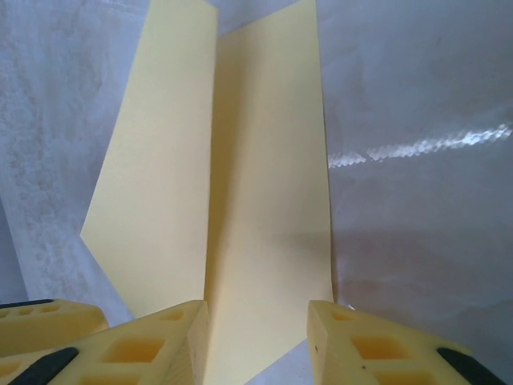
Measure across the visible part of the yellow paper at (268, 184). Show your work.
Real span ≈ 12.8 cm
Opposite edges: (268, 17), (268, 364)
Apparent span = 364 - 17 = 347 px
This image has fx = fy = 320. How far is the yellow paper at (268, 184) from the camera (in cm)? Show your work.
Depth = focal length * real span / apparent span = 320 * 12.8 / 347 = 11.8 cm
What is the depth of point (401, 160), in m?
0.078
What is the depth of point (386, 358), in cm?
6.7
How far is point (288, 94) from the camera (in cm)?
9.7
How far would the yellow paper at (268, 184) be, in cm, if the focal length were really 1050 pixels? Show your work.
Depth = focal length * real span / apparent span = 1050 * 12.8 / 347 = 38.7 cm
